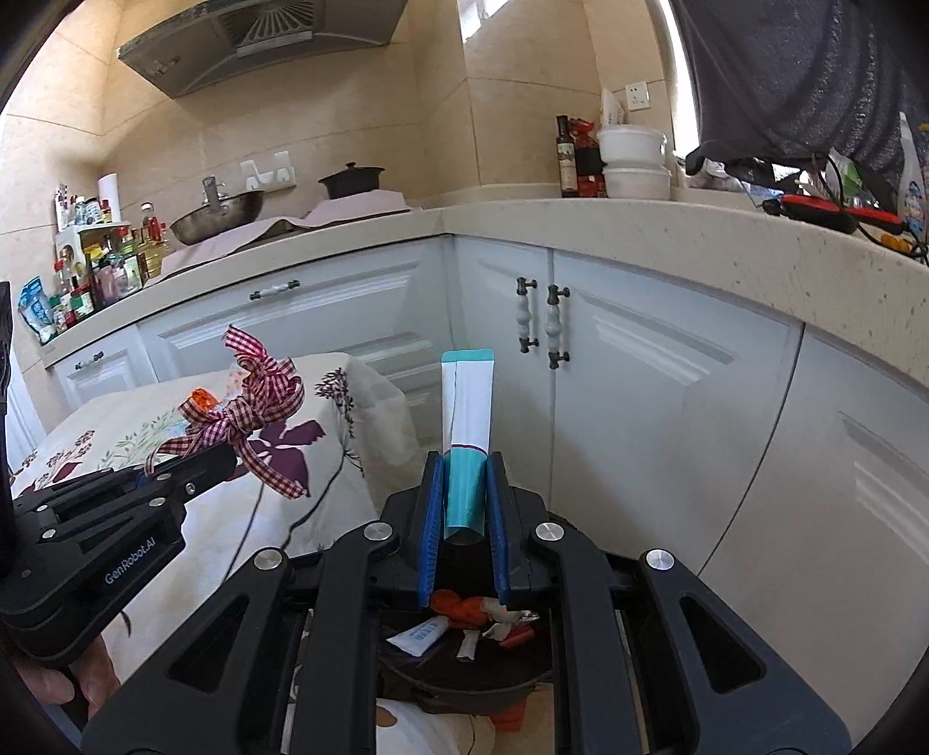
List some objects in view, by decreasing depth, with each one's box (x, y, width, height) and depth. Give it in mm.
1. black cooking pot: [318, 162, 66, 38], 871 mm
2. dark glass bottle: [556, 115, 23, 82], 742 mm
3. white plastic container: [603, 167, 68, 33], 672 mm
4. white plastic container: [597, 124, 70, 43], 651 mm
5. orange wrapper: [430, 589, 58, 39], 405 mm
6. orange wrapper: [189, 388, 29, 24], 341 mm
7. white plastic tube: [456, 630, 24, 32], 331 mm
8. white plastic tube: [387, 616, 63, 41], 330 mm

